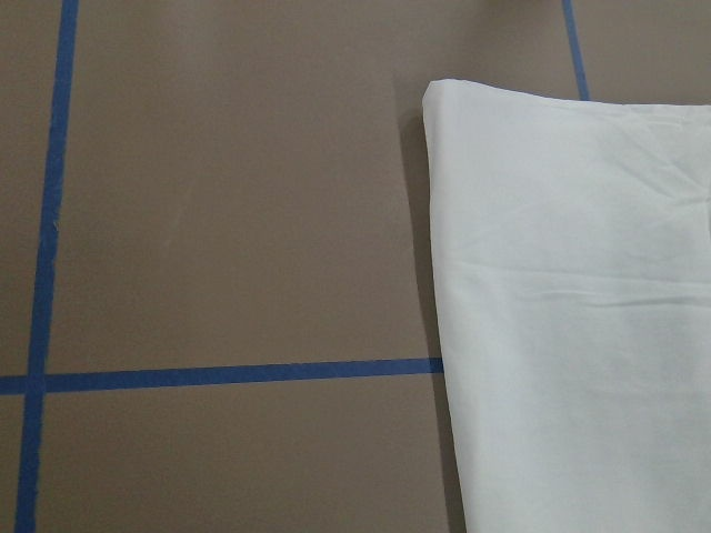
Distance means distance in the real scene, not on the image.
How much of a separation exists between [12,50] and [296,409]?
0.932 ft

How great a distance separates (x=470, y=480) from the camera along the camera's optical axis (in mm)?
319

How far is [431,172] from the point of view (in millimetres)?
370

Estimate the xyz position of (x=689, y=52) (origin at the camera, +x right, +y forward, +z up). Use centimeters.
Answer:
(31.7, 48.9, 20.7)

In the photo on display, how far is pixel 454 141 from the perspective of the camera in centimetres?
38.9

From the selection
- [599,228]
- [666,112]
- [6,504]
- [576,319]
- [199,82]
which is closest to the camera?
[6,504]

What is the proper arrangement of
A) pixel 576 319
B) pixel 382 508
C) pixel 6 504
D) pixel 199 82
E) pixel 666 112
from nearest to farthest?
1. pixel 6 504
2. pixel 382 508
3. pixel 199 82
4. pixel 576 319
5. pixel 666 112

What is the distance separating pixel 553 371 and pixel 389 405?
0.396ft

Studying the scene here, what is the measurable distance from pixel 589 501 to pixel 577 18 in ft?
1.30

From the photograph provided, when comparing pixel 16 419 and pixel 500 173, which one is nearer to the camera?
pixel 16 419

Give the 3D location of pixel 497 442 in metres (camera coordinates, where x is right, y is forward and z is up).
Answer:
(0.090, 0.331, -0.111)

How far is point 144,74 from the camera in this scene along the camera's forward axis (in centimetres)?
33.9

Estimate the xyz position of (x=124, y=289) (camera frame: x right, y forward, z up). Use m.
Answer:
(-0.135, 0.302, -0.012)

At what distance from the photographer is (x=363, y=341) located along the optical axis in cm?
33.2

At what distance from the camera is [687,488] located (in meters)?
0.36

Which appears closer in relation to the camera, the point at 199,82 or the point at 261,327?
the point at 261,327

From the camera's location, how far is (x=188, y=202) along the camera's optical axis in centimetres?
32.5

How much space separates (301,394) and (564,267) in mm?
219

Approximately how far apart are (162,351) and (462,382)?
186 mm

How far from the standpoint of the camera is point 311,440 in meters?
0.31

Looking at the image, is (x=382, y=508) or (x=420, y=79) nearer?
(x=382, y=508)

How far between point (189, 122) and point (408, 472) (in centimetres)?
26.3

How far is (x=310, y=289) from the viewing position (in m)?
0.33
